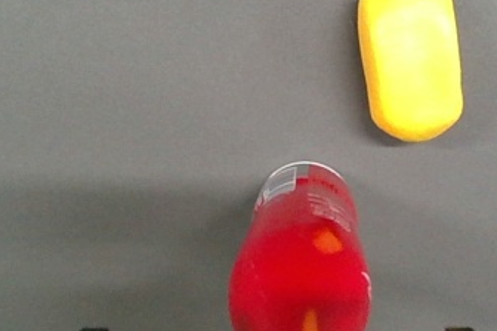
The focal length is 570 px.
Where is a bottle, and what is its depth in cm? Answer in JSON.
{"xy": [298, 294], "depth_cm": 17.6}
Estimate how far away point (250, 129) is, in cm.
30.2
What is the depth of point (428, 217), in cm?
31.1
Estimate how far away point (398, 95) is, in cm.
25.6
